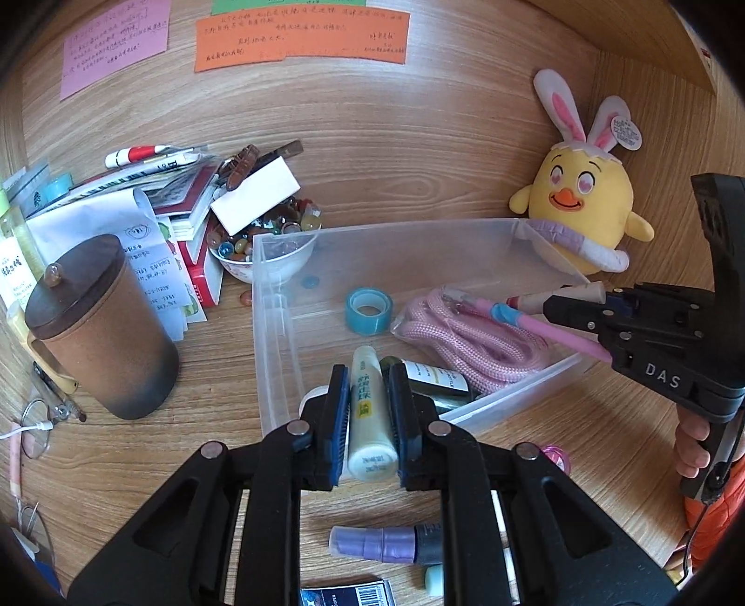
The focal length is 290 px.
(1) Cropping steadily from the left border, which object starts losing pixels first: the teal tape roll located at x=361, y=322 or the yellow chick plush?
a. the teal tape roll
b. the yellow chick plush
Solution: a
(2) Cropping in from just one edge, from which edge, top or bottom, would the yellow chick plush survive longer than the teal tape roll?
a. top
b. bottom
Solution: b
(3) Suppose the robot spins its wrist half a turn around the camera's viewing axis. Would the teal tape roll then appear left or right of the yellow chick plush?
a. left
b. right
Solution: b
